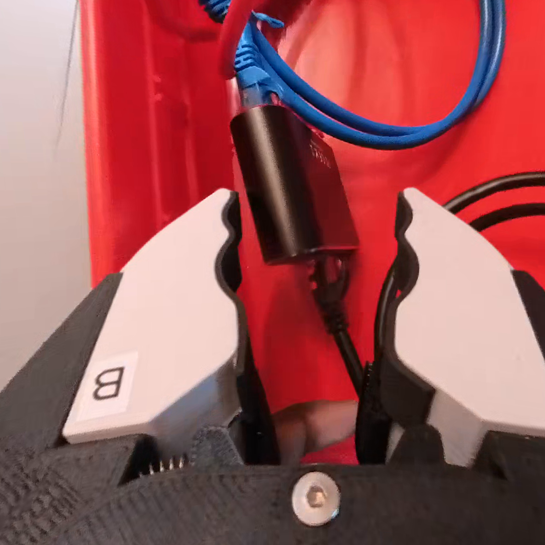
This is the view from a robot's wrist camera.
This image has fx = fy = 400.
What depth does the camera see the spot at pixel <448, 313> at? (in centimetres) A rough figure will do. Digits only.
8

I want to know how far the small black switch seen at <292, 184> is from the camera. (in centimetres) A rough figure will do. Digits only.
13

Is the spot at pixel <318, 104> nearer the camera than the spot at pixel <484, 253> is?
no

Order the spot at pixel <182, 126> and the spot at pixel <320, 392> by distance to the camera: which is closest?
spot at pixel <182, 126>

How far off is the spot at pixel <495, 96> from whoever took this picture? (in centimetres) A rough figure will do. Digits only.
18

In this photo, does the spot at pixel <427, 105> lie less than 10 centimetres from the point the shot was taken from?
no

